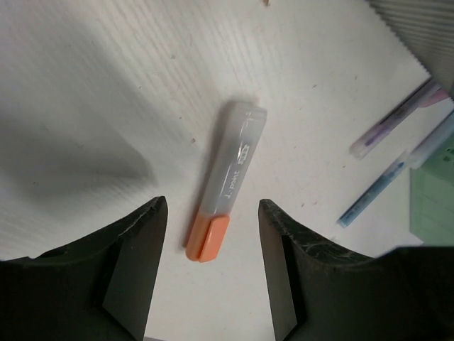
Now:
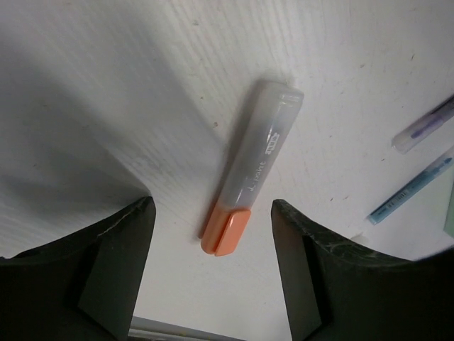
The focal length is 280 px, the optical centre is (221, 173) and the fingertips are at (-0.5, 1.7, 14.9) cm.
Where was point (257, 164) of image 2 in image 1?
[232, 173]
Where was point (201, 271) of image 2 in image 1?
[186, 280]
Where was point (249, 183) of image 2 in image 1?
[226, 191]
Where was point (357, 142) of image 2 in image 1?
[319, 151]
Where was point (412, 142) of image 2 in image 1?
[366, 149]
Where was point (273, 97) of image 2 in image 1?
[241, 115]
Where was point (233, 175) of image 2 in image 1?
[211, 185]
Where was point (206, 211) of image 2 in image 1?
[189, 219]
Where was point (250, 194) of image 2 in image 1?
[228, 201]
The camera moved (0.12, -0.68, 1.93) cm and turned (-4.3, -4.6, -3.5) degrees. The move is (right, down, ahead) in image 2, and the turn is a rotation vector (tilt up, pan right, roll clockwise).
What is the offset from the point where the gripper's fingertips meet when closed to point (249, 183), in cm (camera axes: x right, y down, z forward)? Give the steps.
Same point in image 1: (226, 191)
Lens distortion: small
Without the rotation = (226, 191) rotated by (4.3, 4.6, 3.5) degrees = (248, 171)
Shift in y = 171 - 183 = -12 px
Pixels from centre = 171 - 173 = -2 px
Depth = (focal length * move down - pixels from centre * move ahead) / shift = (280 * (-0.68) - (-2) * 1.93) / (-12) = (-190.4 - (-3.86)) / (-12) = -186.54 / (-12) = 15.5 cm
Right of the camera = (x - centre x) * depth / focal length = (249 - 221) * 15.5 / 280 = 1.6 cm
Down from the camera = (y - centre y) * depth / focal length = (183 - 173) * 15.5 / 280 = 0.6 cm
Offset = (right, down, depth) - fingertips = (1.6, 0.6, 15.5) - (-0.5, 1.7, 14.9) = (2.1, -1.1, 0.6) cm
Between the fingers? maybe
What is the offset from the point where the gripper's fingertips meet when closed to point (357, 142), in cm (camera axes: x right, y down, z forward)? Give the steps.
Same point in image 1: (319, 151)
Lens distortion: small
Without the rotation = (319, 151) rotated by (4.3, 4.6, 3.5) degrees = (348, 136)
Shift in x = 348 - 357 = -9 px, too small to triangulate
Estimated depth ~ 20.3 cm
Right of the camera = (x - centre x) * depth / focal length = (357 - 221) * 20.3 / 280 = 9.9 cm
Down from the camera = (y - centre y) * depth / focal length = (142 - 173) * 20.3 / 280 = -2.2 cm
Offset = (right, down, depth) - fingertips = (9.9, -2.2, 20.3) - (-0.5, 1.7, 14.9) = (10.4, -3.9, 5.4) cm
Between the fingers? no
